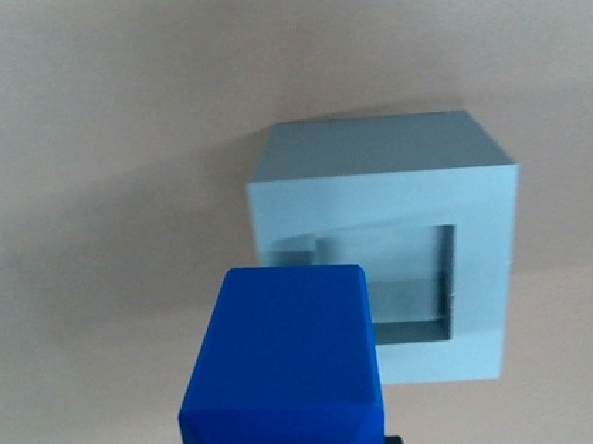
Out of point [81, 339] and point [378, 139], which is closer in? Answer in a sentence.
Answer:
Point [378, 139] is nearer the lens.
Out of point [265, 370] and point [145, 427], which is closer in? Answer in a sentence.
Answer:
Point [265, 370] is nearer the lens.
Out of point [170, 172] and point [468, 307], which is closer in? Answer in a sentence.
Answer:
Point [468, 307] is nearer the lens.
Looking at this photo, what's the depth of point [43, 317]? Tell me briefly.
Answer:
Somewhere near 31.3 centimetres.
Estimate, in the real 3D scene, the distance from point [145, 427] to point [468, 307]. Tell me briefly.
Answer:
roughly 23.6 centimetres
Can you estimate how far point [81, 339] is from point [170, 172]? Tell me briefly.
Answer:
Roughly 12.0 centimetres.
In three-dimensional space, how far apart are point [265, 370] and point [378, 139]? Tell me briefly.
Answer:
Around 11.9 centimetres.
